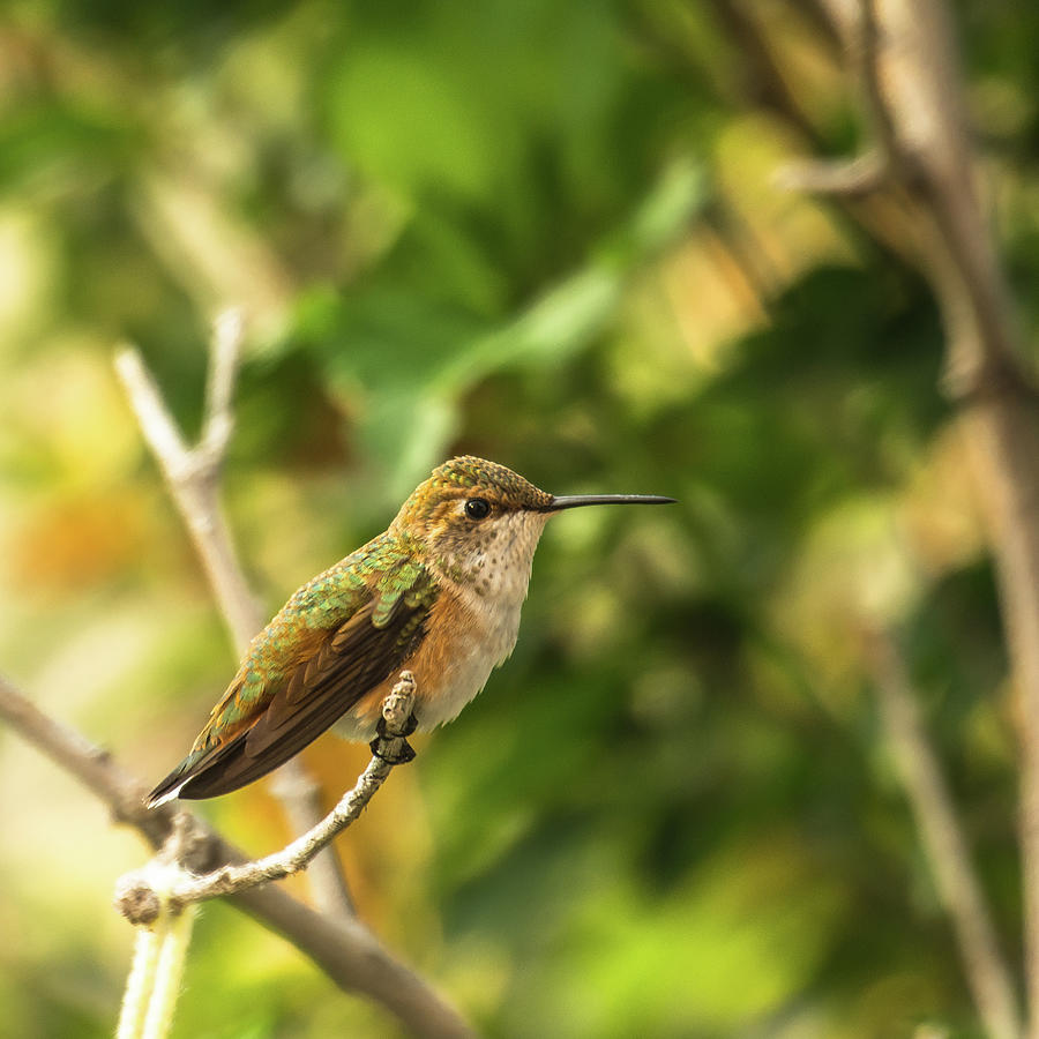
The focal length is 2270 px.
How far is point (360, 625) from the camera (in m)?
0.29
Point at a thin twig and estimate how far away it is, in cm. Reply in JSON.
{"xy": [217, 544], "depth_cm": 38.3}
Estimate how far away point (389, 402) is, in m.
0.48
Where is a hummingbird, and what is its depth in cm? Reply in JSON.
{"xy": [386, 626], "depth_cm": 28.9}
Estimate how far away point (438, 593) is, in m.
0.29
